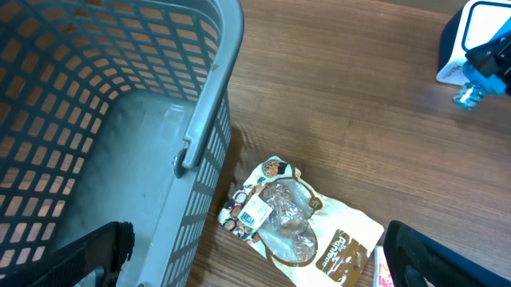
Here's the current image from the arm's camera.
Please say distance from gripper finger tip until the snack pouch at x=314, y=236.
[1] 873 millimetres [2] 337 millimetres [3] 543 millimetres
Answer: 2
gripper to the basket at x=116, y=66: go left or go right?
[1] right [2] left
Answer: 2
how far forward must the claw go to be level with the basket
[1] 356 millimetres [2] 106 millimetres [3] 158 millimetres [4] 237 millimetres
Answer: 1
does the label at x=256, y=210 fall within 500 millimetres of gripper tips
[1] No [2] Yes
Answer: 2
